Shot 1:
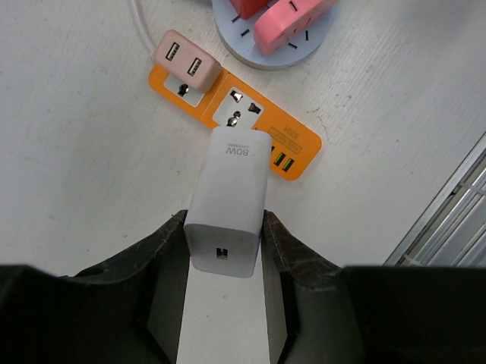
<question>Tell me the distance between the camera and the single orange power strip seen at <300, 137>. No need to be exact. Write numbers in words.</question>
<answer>Ten inches.</answer>
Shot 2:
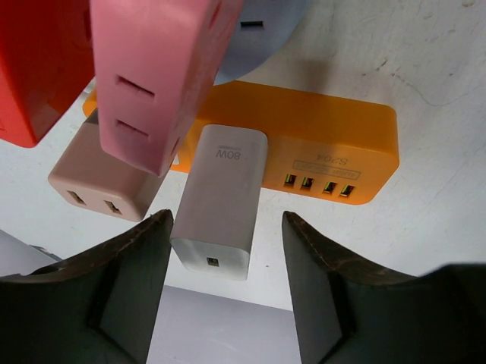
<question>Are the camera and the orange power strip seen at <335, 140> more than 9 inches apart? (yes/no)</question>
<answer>No.</answer>
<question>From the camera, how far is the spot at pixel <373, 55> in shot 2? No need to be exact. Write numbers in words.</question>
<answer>Five inches.</answer>
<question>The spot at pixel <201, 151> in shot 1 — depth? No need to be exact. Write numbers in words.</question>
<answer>Twelve inches.</answer>
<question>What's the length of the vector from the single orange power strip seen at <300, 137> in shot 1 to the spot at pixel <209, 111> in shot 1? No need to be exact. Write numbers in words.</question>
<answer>Three inches.</answer>
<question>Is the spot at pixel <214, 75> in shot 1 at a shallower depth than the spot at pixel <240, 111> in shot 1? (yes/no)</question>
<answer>Yes.</answer>
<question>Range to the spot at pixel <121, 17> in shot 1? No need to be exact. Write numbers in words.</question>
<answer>Ten inches.</answer>
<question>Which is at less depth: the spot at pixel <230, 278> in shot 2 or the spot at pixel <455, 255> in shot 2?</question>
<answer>The spot at pixel <230, 278> in shot 2.</answer>
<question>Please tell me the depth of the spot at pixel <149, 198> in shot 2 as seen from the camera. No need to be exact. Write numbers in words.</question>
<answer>Five inches.</answer>
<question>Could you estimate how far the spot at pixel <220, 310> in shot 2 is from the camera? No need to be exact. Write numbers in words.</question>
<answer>Twenty-six inches.</answer>
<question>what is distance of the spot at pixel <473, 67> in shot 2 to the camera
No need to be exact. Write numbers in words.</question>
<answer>Five inches.</answer>
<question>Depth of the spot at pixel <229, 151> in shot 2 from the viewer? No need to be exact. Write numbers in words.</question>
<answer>Five inches.</answer>
